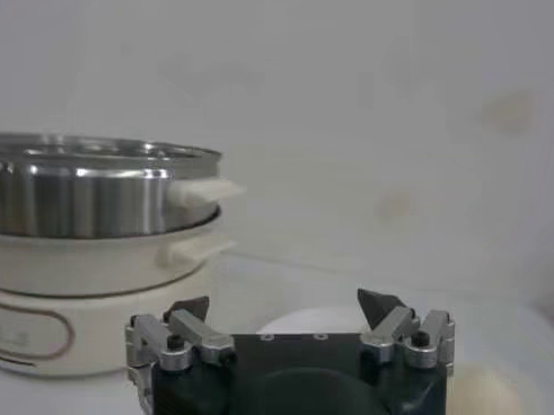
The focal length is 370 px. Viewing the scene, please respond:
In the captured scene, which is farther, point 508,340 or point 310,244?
point 310,244

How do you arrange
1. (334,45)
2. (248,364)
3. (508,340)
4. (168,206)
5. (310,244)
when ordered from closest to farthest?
(248,364)
(168,206)
(508,340)
(334,45)
(310,244)

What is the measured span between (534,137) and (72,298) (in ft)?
2.051

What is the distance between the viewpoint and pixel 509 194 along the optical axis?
0.578m

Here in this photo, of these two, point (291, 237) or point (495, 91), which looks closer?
point (495, 91)

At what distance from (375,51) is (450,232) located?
309mm

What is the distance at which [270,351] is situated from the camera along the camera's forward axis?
5.99 inches

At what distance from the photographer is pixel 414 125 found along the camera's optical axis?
57.4cm

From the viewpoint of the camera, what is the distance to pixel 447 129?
22.34 inches

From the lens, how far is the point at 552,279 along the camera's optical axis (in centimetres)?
60.7

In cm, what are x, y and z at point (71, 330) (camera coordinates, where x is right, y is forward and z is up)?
(-16.5, 29.0, -9.9)

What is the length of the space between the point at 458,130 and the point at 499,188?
0.112 m

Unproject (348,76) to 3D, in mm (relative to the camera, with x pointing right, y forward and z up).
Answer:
(108, 571, 200)

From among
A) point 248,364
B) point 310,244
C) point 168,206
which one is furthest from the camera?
point 310,244

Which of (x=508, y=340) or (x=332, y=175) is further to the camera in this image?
(x=332, y=175)

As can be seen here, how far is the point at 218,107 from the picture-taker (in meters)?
0.614

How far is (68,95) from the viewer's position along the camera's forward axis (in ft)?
2.143

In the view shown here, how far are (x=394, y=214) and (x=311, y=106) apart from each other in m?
0.221

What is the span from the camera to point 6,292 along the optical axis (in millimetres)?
286

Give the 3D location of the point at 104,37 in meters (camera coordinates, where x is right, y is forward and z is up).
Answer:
(-0.290, 0.616, 0.284)

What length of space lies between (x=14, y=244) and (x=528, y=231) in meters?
0.673

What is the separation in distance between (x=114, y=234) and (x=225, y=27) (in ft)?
1.403

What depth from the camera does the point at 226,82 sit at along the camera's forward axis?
603 mm
